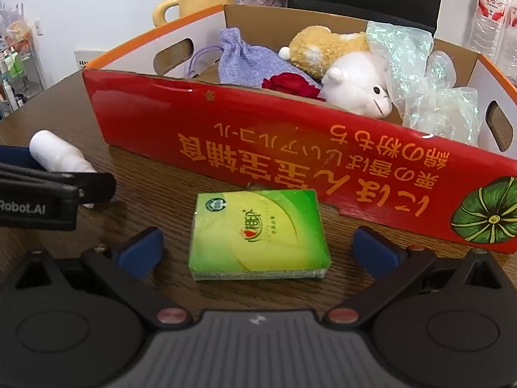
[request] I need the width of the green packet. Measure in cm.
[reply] 6 centimetres
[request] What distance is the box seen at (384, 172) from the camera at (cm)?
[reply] 14 centimetres
